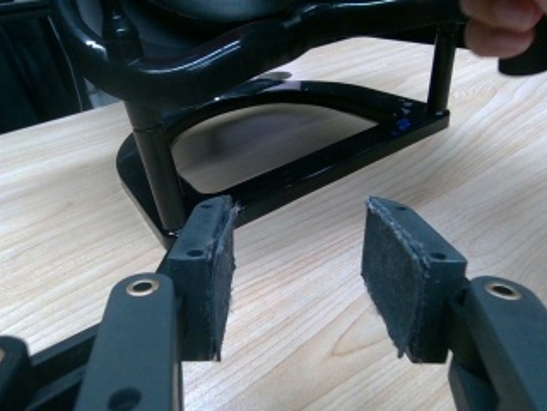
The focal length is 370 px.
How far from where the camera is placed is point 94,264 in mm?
225

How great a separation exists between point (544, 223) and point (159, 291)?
9.16 inches

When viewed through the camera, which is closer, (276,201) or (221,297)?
(221,297)

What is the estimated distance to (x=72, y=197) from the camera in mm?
297

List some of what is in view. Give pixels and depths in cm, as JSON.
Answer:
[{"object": "black rack", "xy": [277, 184], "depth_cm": 25.9}]

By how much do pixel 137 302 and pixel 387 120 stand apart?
0.32 m

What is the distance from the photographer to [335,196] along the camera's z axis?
261mm

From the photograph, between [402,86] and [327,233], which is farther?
[402,86]

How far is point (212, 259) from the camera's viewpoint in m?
0.08

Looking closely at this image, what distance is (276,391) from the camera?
0.492 feet

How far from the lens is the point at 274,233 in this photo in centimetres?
23.3

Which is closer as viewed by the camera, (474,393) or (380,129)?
(474,393)

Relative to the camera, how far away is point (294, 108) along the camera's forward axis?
409mm

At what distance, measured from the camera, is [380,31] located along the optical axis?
240mm

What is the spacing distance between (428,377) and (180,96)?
162mm

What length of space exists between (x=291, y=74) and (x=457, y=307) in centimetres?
49.9

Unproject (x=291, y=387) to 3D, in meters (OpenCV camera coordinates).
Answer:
(0.007, 0.074, 0.150)

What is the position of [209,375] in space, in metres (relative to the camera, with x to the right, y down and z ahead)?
(-0.028, 0.073, 0.158)
